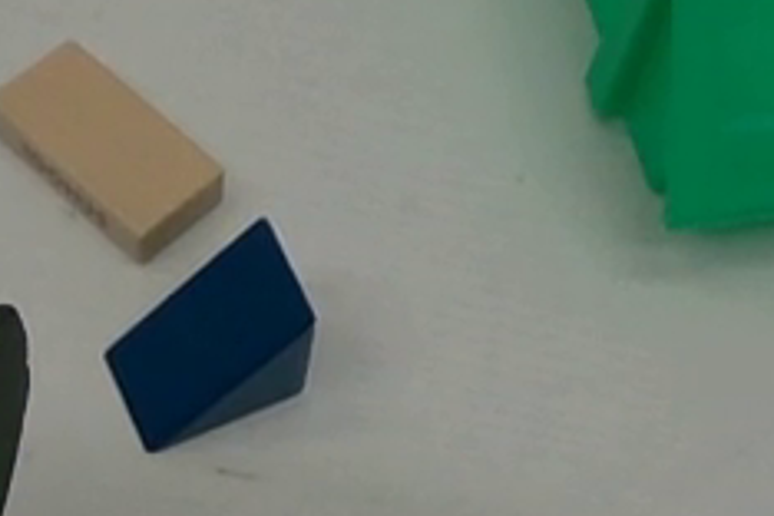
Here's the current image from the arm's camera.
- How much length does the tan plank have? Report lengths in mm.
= 61
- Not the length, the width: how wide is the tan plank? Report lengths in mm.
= 32
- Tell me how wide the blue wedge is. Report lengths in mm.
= 34
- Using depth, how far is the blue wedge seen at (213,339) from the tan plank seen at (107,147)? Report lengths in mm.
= 64
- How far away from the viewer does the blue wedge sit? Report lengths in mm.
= 296
